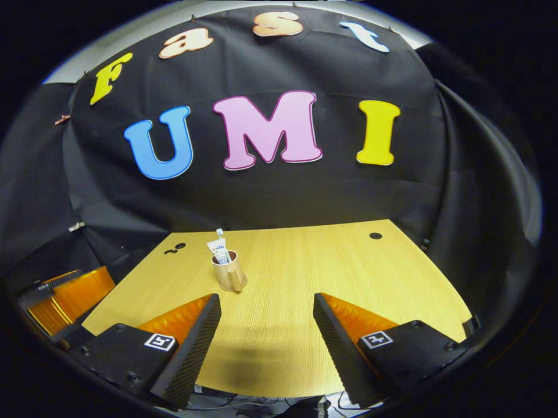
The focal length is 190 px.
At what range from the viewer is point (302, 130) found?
1.962 ft

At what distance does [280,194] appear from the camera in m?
0.729

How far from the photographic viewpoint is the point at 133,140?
538 mm

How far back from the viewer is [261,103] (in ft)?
1.765

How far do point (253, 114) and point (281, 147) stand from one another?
16.6 centimetres

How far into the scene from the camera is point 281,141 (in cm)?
61.7

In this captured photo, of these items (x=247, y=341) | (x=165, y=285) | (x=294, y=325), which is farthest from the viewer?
(x=165, y=285)

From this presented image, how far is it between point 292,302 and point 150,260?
2.068ft

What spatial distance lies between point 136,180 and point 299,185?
2.366 ft

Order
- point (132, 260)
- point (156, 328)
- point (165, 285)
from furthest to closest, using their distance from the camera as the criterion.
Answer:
point (132, 260) → point (165, 285) → point (156, 328)

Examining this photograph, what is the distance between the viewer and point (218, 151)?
0.617m

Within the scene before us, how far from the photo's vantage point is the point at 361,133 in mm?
601

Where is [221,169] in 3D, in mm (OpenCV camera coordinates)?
(-210, -169, 655)

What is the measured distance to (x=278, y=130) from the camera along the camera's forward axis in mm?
594

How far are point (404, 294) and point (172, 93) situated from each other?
1.036 meters

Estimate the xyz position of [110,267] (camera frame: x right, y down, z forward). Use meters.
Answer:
(-0.917, 0.364, 0.654)

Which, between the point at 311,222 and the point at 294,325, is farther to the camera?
the point at 311,222

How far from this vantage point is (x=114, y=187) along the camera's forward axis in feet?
2.115

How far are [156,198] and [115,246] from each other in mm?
438

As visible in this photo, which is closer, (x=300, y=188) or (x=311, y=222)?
(x=300, y=188)

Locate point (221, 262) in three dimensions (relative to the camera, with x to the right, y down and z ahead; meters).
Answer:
(-0.150, 0.161, 0.459)

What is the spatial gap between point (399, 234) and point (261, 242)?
0.582 m

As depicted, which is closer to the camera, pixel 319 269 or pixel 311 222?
pixel 319 269
